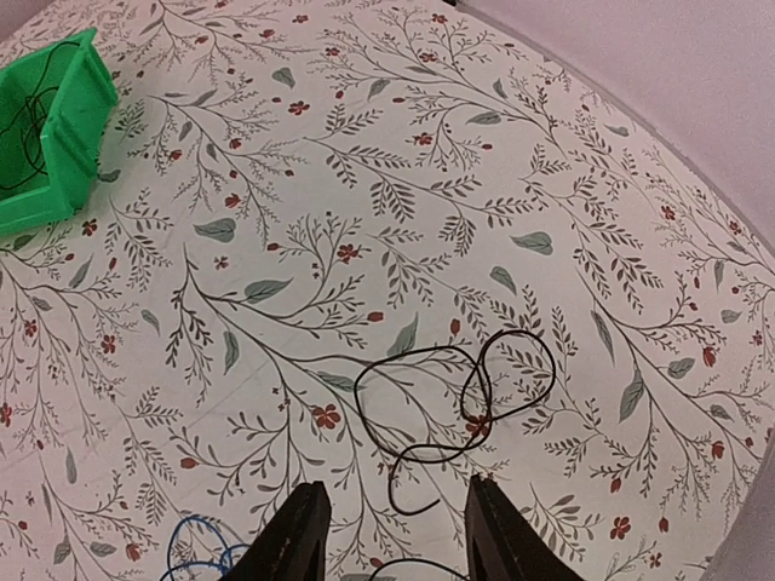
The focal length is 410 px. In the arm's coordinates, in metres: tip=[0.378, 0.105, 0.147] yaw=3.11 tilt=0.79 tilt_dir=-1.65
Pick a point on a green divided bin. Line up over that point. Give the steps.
Green divided bin: pixel (63, 108)
Going straight down, the gripper lands at: (382, 461)
Gap right in the image ~ -0.246 m
Gap up in the image ~ 0.231 m
Image right, in the arm's axes = (cos(yaw), sin(yaw)) = (cos(3.11), sin(3.11)) = (-1.000, 0.032)
Image up, in the arm's axes = (-sin(yaw), cos(yaw)) = (-0.032, -1.000)
Move = gap right * image right + gap up * image up = -0.246 * (-1.000, 0.032) + 0.231 * (-0.032, -1.000) = (0.239, -0.239) m
New position = tip + move = (0.378, 0.105) + (0.239, -0.239) = (0.617, -0.134) m
Distance to move = sqrt(0.239**2 + (-0.239)**2) = 0.338 m
Lined up already (within 0.02 m)? 0.338 >= 0.02, so no
